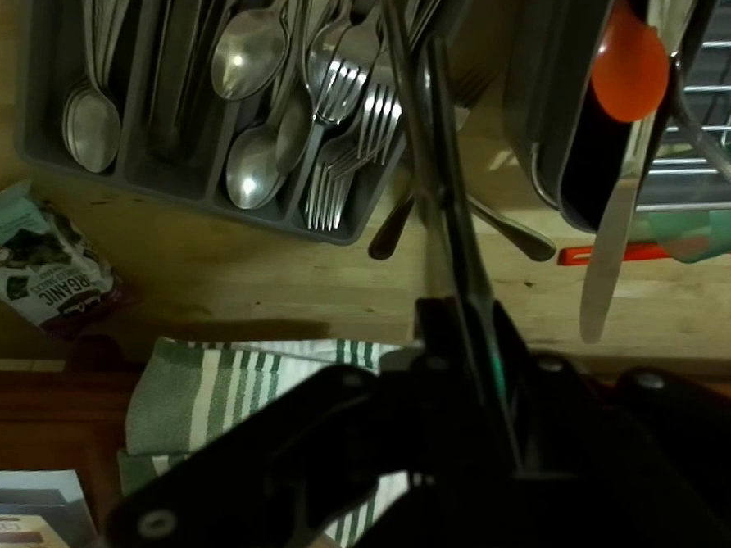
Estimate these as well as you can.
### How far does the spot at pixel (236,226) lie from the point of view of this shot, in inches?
20.4 in.

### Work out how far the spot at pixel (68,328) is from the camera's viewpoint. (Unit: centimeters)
52.4 cm.

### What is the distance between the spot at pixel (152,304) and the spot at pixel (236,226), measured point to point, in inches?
4.9 in.

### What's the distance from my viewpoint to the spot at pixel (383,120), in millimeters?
424 mm.

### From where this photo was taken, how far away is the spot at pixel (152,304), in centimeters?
56.6 cm.

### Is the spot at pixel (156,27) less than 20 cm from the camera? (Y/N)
N.

